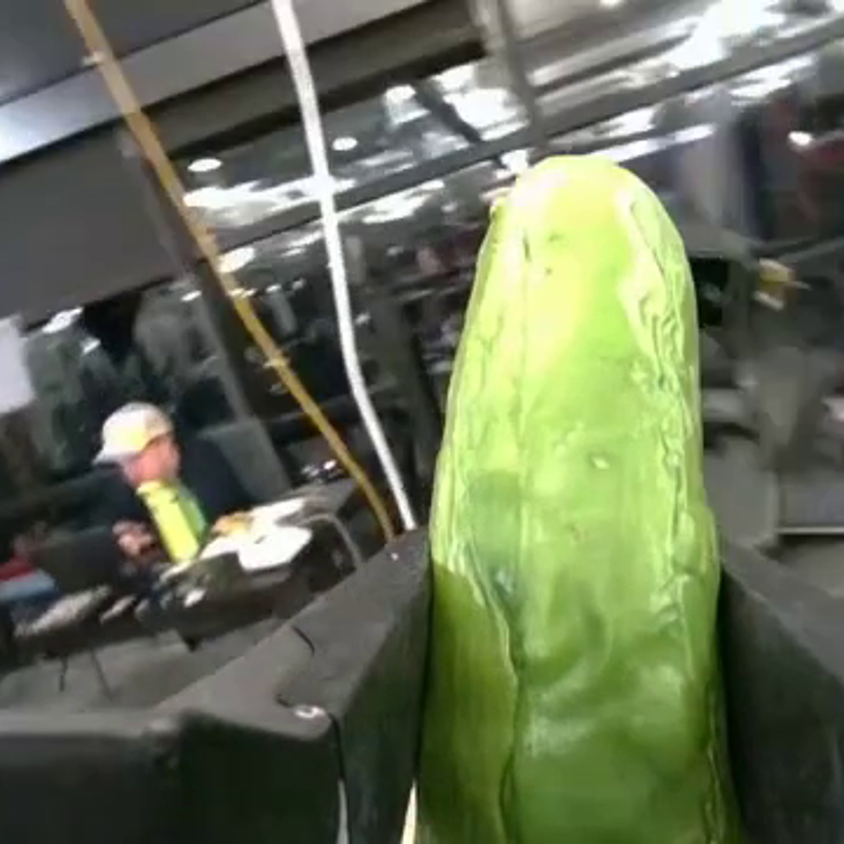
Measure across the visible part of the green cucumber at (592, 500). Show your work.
Actual span ~ 3.2 cm
Opposite edges: (434, 500), (704, 500)
Span in pixels = 704 - 434 = 270 px
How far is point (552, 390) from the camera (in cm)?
8.7
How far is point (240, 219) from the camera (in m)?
3.380
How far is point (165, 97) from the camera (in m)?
3.004
